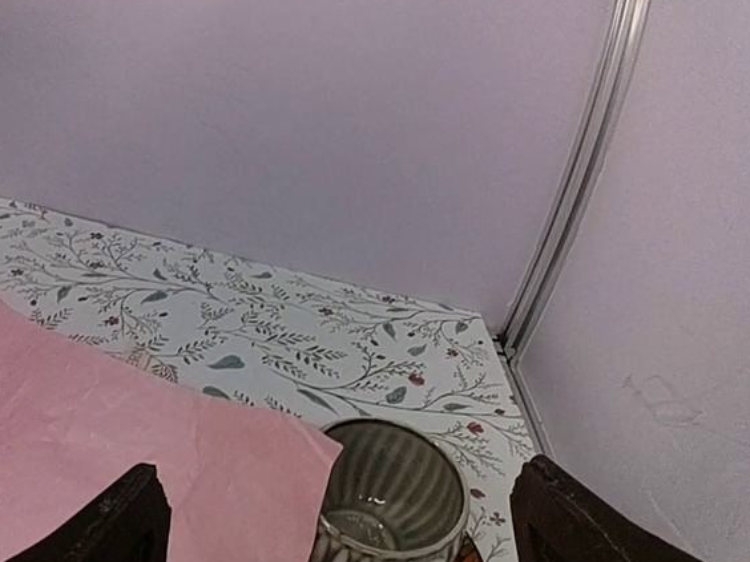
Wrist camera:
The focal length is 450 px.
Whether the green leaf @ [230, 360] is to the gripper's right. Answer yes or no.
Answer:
No
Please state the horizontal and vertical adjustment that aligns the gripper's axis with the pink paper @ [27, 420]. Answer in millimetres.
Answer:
Move the gripper 202 millimetres to the left and 110 millimetres down.
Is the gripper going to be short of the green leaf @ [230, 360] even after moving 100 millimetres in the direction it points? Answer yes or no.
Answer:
Yes
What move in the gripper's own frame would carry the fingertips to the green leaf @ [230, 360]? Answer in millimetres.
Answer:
The fingertips will meet the green leaf @ [230, 360] after a gripper-frame move of 89 millimetres to the left, 151 millimetres down and 239 millimetres forward.
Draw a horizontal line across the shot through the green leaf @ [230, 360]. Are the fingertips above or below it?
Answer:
In the shot, the fingertips are below the green leaf @ [230, 360].
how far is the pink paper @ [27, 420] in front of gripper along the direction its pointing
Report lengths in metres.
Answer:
About 0.108 metres, forward only.
